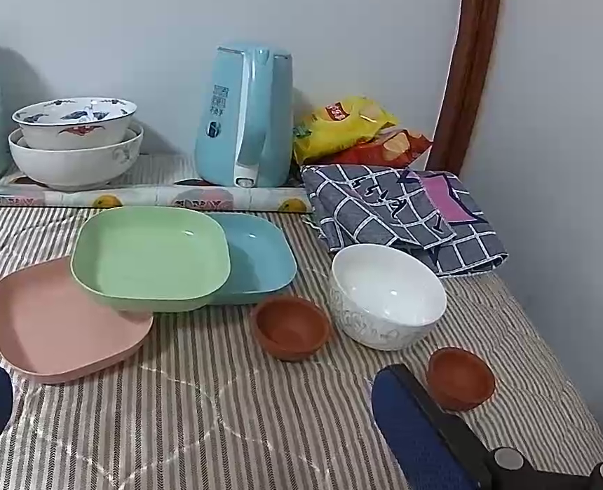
Taking the pink plate at pixel <60, 323> as the reference, how far behind it is the white bowl at pixel <386, 295> in depth? Roughly 11.6 centimeters.
Looking at this photo, what's the depth of the spot at pixel <308, 402>? Roughly 35.1 centimeters.
From where this photo was taken, how far away is the spot at pixel <55, 36>? Roughly 53.6 centimeters.
How much distance separates the camera from the blue plate at pixel <256, 255>? Roughly 49.3 centimeters.
Along the viewing direction, how far away is the blue kettle at pixel <246, 115>? Roughly 50.8 centimeters.
Is the green plate at pixel <150, 255> more than 76 centimeters from where the picture was taken? Write 1 for yes and 0 for no. 0
distance camera the folded checked cloth at pixel <400, 205> Roughly 59.4 centimeters.
